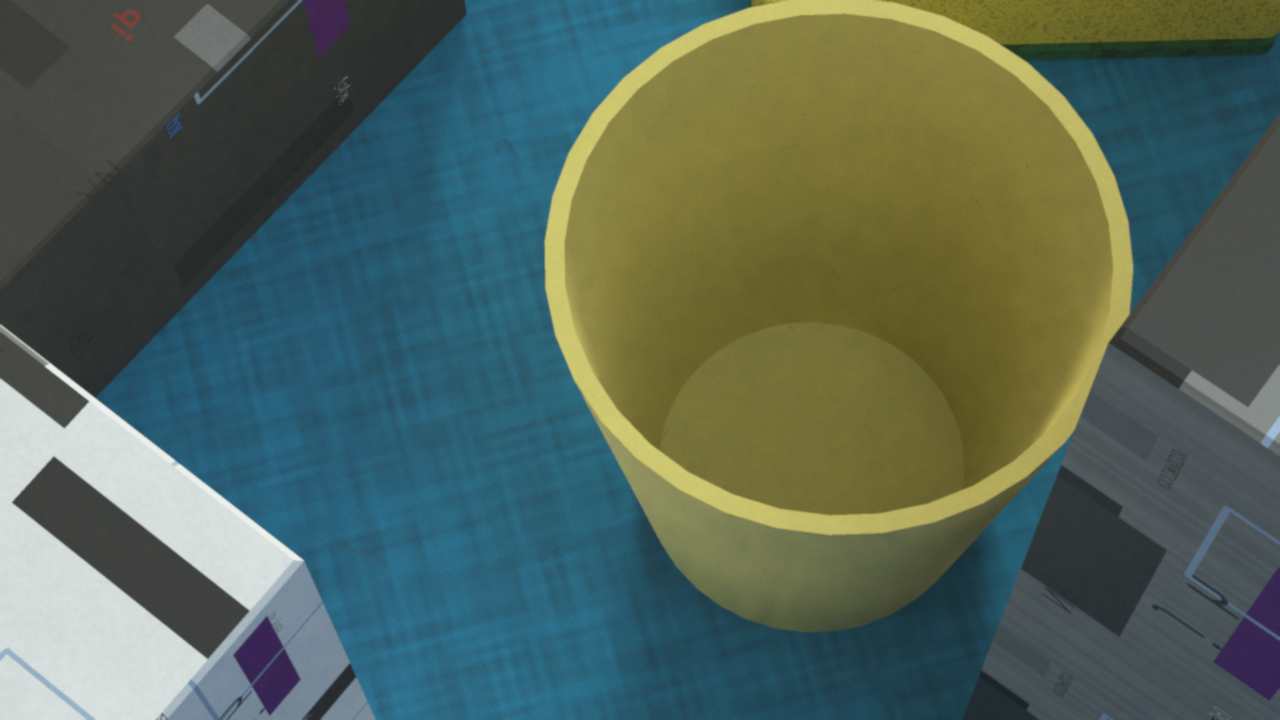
Input: Is distance camera to the spot at pixel <1050, 631> smaller than 550 mm?
1: No 2: Yes
Output: 2: Yes
Input: I'd like the distance from the camera to the cup at pixel <833, 297>.
1: 1218 mm 2: 495 mm 3: 776 mm 4: 1911 mm
Output: 2: 495 mm
Input: Along the viewing direction, how far away is the spot at pixel <913, 499>?
1: 330 mm 2: 222 mm 3: 490 mm 4: 728 mm
Output: 3: 490 mm
Input: Tell me the distance from the camera to the spot at pixel <670, 32>.
1: 122 mm 2: 532 mm 3: 254 mm 4: 58 mm
Output: 2: 532 mm
Input: What's the distance from my viewpoint to the spot at pixel <1002, 366>?
1: 172 mm 2: 764 mm 3: 465 mm 4: 283 mm
Output: 3: 465 mm
Input: What's the distance from my viewpoint to the spot at pixel <82, 284>?
1: 259 mm 2: 470 mm 3: 851 mm 4: 143 mm
Output: 2: 470 mm
